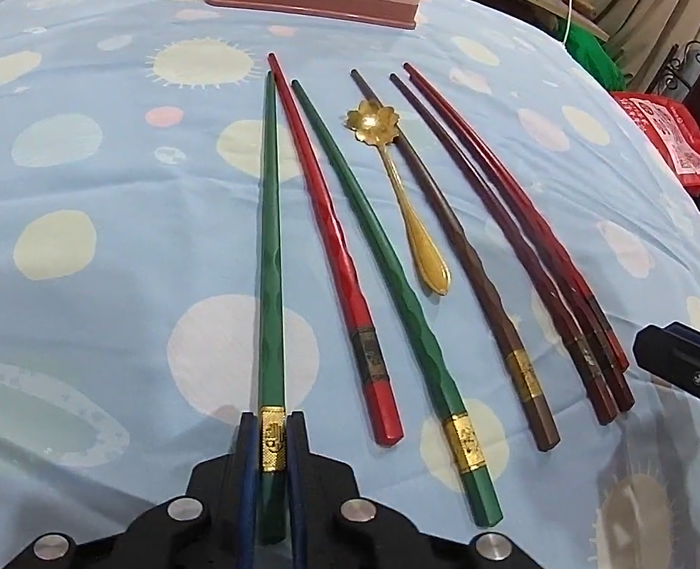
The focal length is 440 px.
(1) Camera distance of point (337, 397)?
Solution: 13.7 cm, roughly.
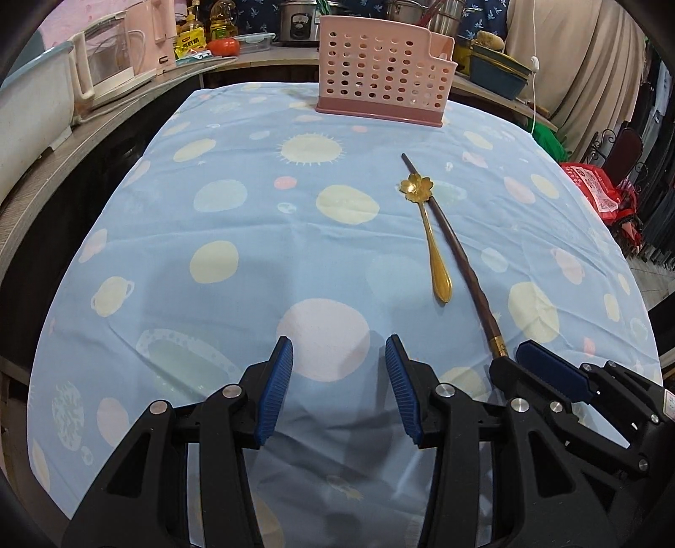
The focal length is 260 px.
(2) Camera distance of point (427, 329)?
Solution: 13.9 cm, roughly.
